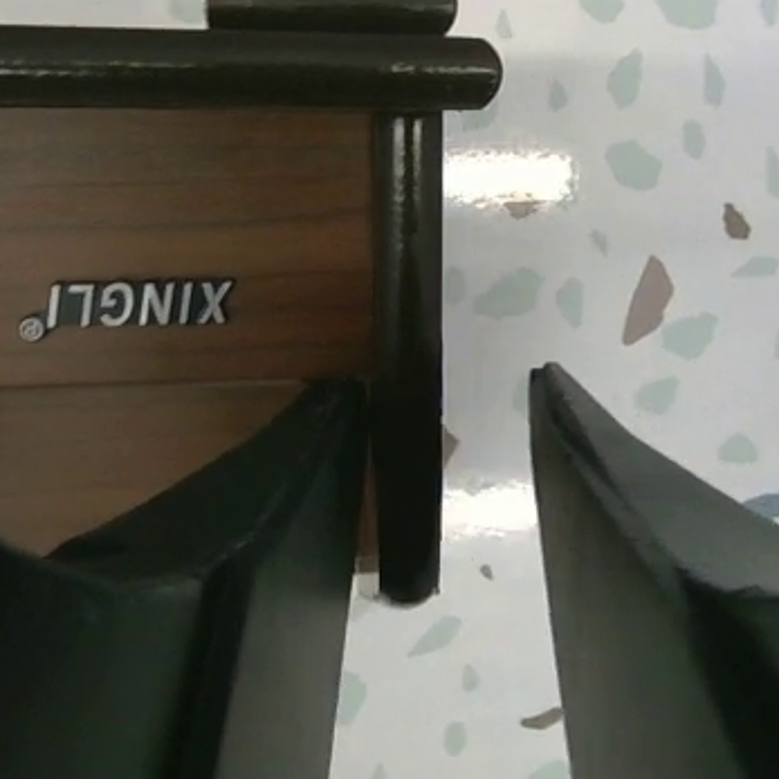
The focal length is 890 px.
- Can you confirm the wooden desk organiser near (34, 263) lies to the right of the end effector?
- no
